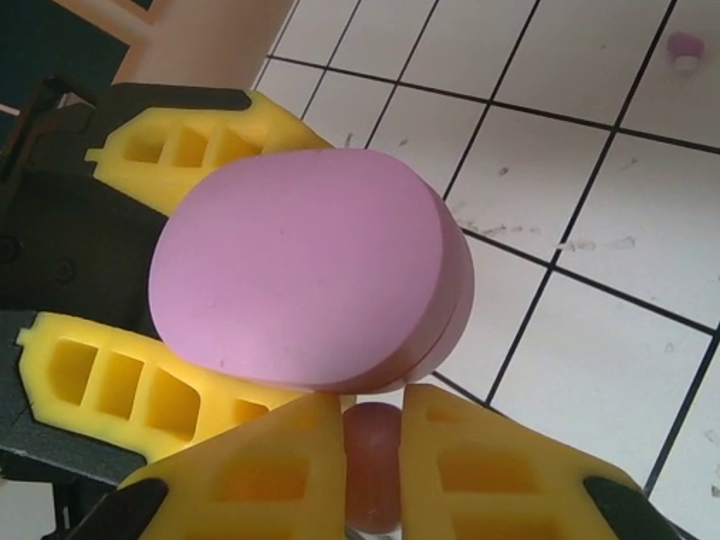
1. Would it be wrong to say the white tile at (476, 24) is in the right half of the picture?
No
2. Gust hitting the white tile at (476, 24) on its outward-facing side: would it move right or left in the photo?
Left
